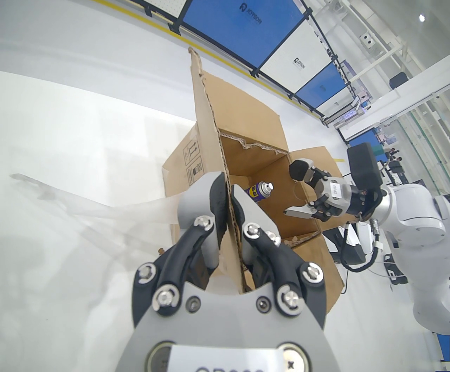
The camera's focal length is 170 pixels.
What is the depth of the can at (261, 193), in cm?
41.6
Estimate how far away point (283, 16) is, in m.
2.06
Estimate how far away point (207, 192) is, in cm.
10.1
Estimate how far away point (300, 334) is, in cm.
5.1
